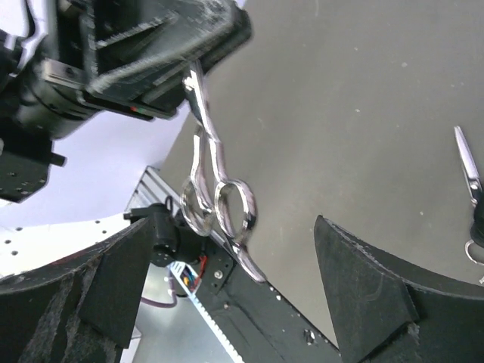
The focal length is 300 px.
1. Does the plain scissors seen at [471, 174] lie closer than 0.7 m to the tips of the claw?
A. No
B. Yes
B. Yes
